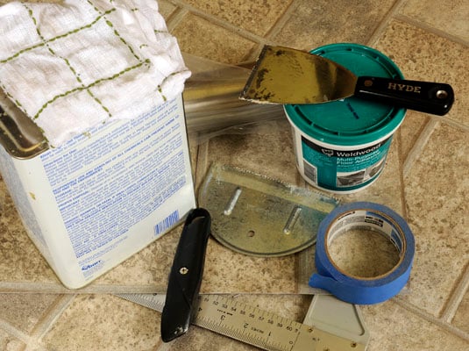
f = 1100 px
Camera-to-putty knife at (335, 84) range? In inches, please. Just the number.
43.1
Depth reading at the plastic tub at (345, 126)? In inches, please. Just the number.
42.4
Estimate depth: the utility knife at (186, 275). In inches, please. Just the number.
42.4
What distance separates the utility knife at (186, 275) from the green plastic lid at (350, 109)? In inches, please. Just the number.
9.0
Measure the putty knife at (335, 84) to the blue painter's tape roll at (358, 283), straight line. In inches, please. Just the number.
7.8
how far between the plastic tub at (345, 126) and the surface at (447, 191)
In inches, please. Just the number.
6.4
